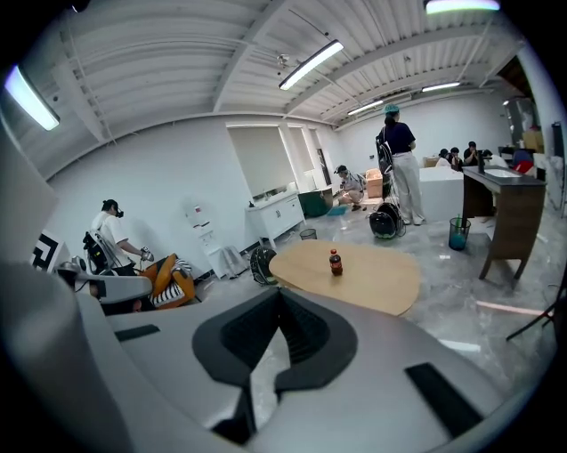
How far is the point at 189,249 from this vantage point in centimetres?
190.6

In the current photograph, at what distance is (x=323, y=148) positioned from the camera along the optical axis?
4.385 metres

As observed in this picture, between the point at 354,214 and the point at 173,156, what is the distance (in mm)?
3511

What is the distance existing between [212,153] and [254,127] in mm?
1392

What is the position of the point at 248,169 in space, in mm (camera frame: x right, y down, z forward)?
(-752, -1238, 2738)

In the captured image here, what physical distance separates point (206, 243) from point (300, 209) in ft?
6.209

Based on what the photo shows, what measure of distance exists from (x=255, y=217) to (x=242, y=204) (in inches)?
16.16

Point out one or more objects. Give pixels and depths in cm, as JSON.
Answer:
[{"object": "table", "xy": [368, 279], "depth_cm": 60.2}]

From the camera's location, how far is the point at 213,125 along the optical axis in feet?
6.659

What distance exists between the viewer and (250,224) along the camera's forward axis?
8.612 ft

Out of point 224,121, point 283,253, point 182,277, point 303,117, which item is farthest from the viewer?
point 303,117

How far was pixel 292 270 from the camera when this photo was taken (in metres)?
0.915

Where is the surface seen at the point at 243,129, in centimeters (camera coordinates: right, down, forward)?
(-90.7, -221.2, 259.8)

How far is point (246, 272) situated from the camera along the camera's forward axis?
6.342ft

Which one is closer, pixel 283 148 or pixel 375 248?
pixel 375 248

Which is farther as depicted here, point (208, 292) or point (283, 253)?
point (208, 292)

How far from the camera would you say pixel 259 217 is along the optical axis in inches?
90.75

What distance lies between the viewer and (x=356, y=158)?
4.732 m
